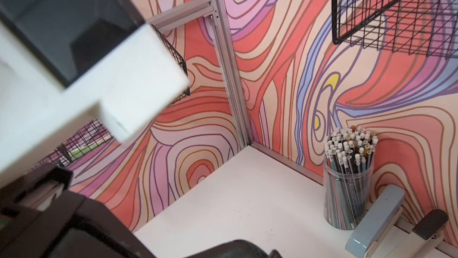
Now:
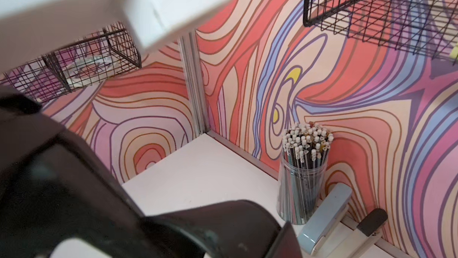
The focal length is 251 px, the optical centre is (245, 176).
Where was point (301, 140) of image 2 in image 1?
[343, 145]
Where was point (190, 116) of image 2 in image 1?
[234, 131]
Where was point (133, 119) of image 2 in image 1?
[184, 140]
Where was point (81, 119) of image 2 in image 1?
[143, 144]
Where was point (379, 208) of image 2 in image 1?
[437, 209]
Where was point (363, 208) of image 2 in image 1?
[419, 209]
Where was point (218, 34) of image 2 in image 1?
[256, 52]
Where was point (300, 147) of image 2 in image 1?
[343, 152]
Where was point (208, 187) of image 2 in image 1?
[255, 196]
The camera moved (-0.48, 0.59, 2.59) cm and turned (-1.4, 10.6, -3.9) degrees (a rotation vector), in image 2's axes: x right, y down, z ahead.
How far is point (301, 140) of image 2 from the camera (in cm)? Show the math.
Match in image 1: (343, 145)
Lens distortion: small
Without the rotation = (343, 145) rotated by (1.4, -10.6, 3.9) degrees = (295, 145)
Parallax in x = 295 - 301 = -6 px, too small to triangulate
Estimated depth ≈ 41.6 cm
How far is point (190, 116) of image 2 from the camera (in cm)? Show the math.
Match in image 1: (234, 131)
Lens distortion: small
Without the rotation = (234, 131) rotated by (1.4, -10.6, 3.9) degrees = (190, 121)
Parallax in y = 121 - 116 = 5 px, too small to triangulate
Estimated depth ≈ 74.2 cm
